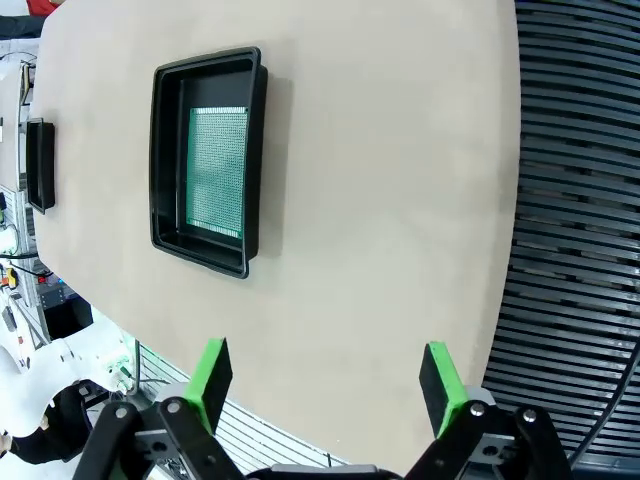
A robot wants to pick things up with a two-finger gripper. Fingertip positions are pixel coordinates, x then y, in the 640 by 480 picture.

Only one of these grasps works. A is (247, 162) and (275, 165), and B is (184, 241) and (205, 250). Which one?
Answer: A

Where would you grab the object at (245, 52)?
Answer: [[210, 96], [215, 39]]

